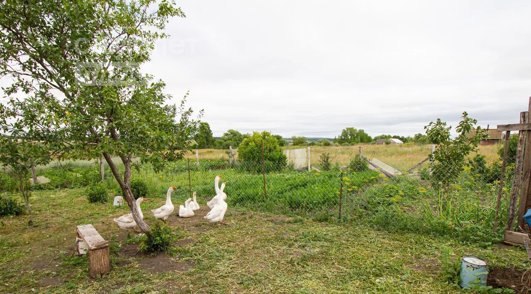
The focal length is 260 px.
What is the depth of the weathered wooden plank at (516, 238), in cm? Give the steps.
Edges: (504, 236), (530, 239)
Physical size ≈ 40.1 cm
Size in the image = √((530 - 504)² + (239 - 236)²) = 26 px
Depth = focal length · physical size / size in the image = 260 · 40.1 / 26 = 401.0 cm
